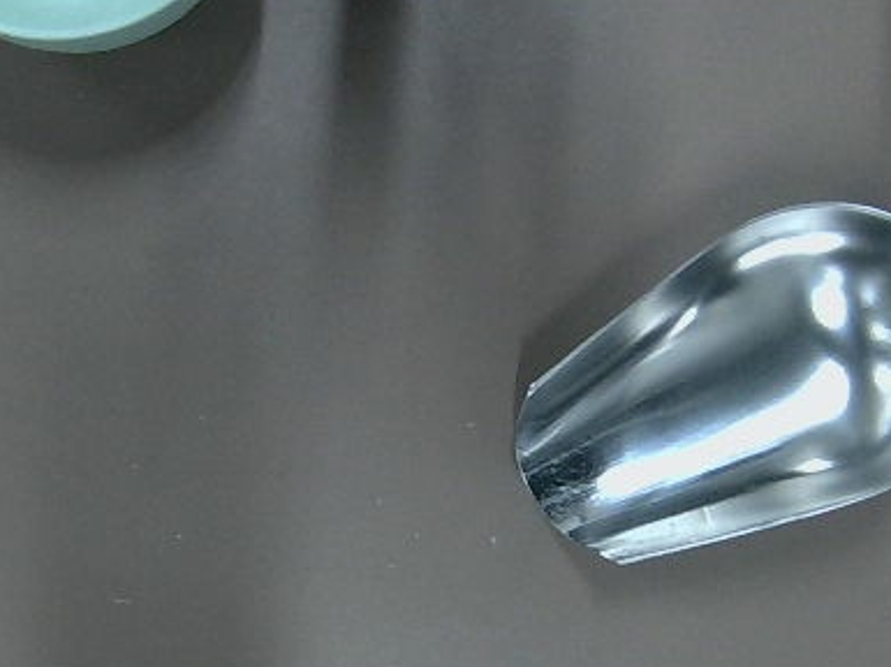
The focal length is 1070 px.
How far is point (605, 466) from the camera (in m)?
0.371
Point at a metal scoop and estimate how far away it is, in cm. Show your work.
Position in the image: (797, 369)
Endpoints: (742, 229), (822, 509)
Apparent size = sqrt((822 - 742)**2 + (509 - 229)**2) = 291 px
Physical size ~ 9.7 cm
Distance from the camera = focal length * physical size / apparent size = 1070 * 9.7 / 291 = 35.7 cm
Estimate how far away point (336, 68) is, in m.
0.394
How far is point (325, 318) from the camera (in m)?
0.392
